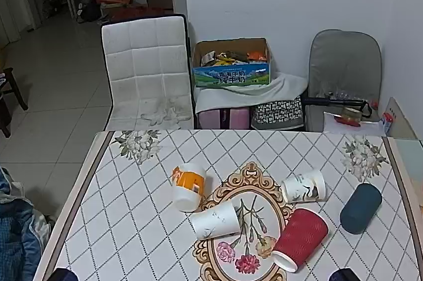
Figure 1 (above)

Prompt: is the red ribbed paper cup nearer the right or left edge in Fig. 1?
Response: Right.

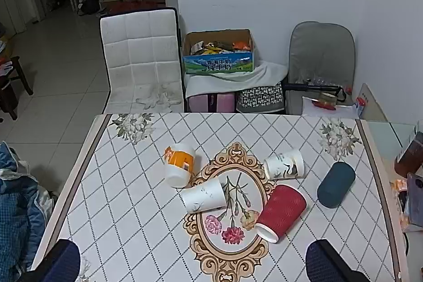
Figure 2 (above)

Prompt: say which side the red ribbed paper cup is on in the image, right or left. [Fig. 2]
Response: Right.

